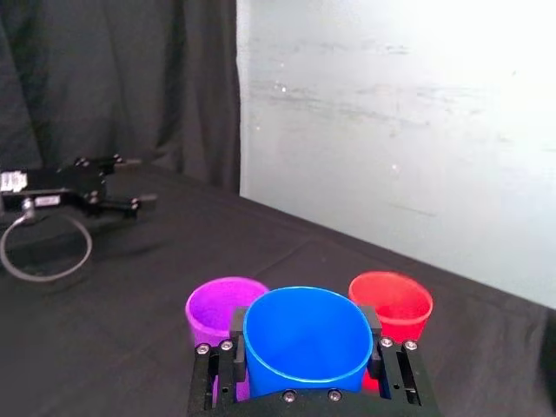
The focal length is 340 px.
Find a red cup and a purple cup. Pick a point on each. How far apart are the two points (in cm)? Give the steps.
Red cup: pixel (402, 303), depth ~ 29.5 cm
Purple cup: pixel (211, 304), depth ~ 27.8 cm
Difference across the image ~ 16.2 cm
Depth difference = 29.5 - 27.8 = 1.7 cm
Distance = sqrt(difference across the image**2 + depth difference**2) = sqrt(16.2**2 + 1.7**2) = 16.3 cm
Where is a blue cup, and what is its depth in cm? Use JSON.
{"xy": [307, 336], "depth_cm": 18.4}
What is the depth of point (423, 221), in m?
0.755
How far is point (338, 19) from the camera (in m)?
0.740
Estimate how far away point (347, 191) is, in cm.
85.0
